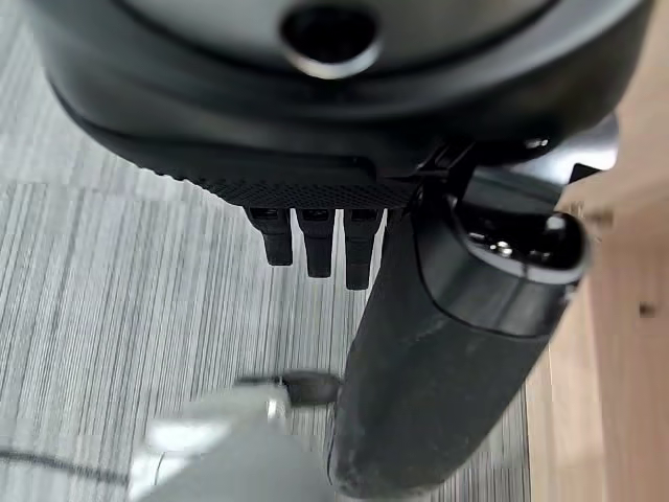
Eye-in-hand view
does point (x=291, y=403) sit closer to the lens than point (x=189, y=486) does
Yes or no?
no
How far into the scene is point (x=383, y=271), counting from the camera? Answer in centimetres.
around 7.6 cm
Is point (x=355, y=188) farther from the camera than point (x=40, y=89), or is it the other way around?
point (x=40, y=89)
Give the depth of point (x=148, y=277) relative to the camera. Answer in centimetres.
around 50.4 cm
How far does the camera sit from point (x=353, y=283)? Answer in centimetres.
around 19.8 cm
